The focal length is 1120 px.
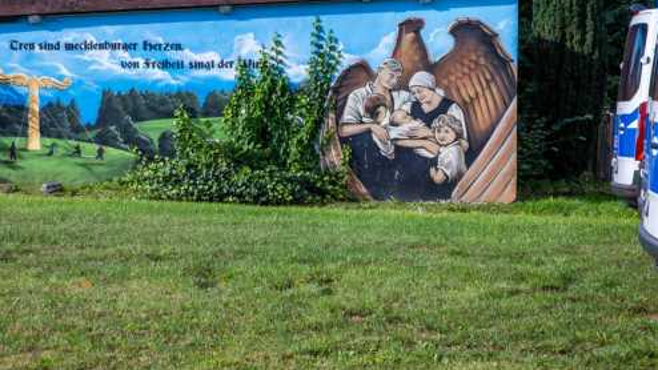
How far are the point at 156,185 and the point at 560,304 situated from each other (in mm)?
9573

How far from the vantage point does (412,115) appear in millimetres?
16721

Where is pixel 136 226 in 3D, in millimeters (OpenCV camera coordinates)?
(-2178, 474, 12811)

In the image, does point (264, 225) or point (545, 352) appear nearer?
point (545, 352)

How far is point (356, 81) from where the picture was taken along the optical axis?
17.0m

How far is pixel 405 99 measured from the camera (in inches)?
658

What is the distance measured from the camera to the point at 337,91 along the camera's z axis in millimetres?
17033

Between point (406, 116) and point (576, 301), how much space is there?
8.34 m

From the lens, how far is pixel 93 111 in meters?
18.2

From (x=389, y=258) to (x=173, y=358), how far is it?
3.90 m

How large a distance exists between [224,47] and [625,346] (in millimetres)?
11270

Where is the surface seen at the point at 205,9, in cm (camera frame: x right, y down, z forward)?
(-191, -271, 1744)

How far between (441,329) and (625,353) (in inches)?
50.2

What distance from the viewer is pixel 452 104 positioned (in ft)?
54.5

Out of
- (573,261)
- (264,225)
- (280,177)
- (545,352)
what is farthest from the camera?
(280,177)

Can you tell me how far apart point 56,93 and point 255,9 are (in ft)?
12.0

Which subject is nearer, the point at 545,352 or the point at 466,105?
the point at 545,352

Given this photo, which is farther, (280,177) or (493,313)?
(280,177)

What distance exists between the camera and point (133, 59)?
17.9 metres

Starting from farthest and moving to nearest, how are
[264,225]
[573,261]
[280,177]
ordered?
[280,177], [264,225], [573,261]

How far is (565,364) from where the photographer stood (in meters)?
6.86

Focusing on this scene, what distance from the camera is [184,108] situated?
57.9ft

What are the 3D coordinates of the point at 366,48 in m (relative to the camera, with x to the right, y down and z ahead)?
(0.57, -2.05, 16.84)
